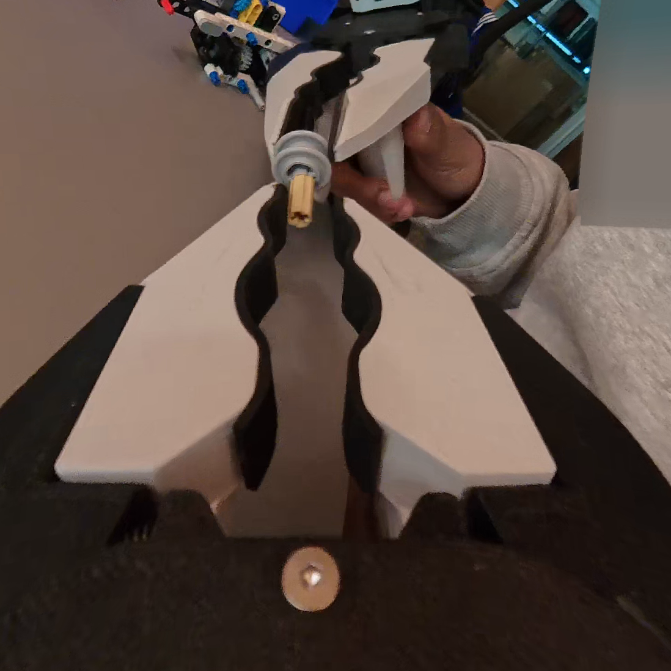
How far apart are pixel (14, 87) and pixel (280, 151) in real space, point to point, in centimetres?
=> roughly 15.3 centimetres
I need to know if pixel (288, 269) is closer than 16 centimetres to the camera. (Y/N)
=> N
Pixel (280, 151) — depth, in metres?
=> roughly 0.141 metres
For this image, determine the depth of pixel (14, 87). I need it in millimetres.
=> roughly 201 millimetres
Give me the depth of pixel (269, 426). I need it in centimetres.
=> roughly 7.4 centimetres
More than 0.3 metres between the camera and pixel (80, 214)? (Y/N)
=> N
